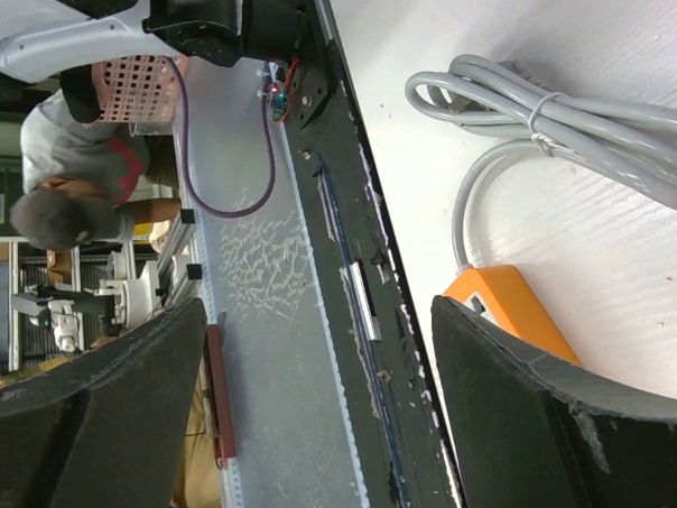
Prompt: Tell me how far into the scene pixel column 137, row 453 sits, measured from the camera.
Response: 9.3 cm.

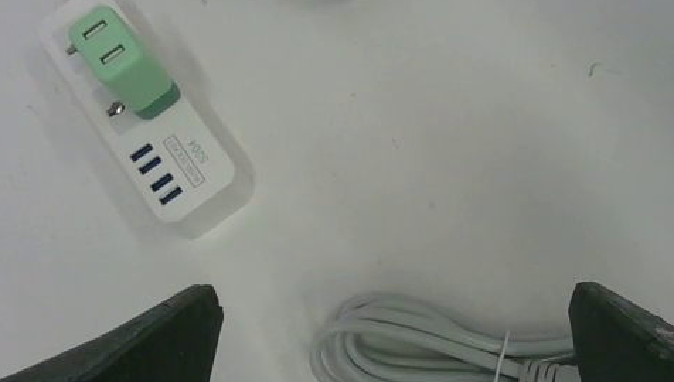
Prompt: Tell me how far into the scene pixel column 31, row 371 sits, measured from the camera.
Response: 9.6 cm.

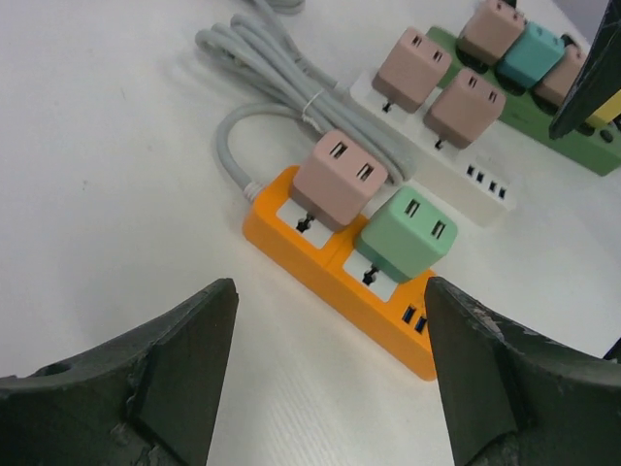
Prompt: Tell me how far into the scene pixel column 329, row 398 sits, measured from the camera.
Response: 23.7 cm.

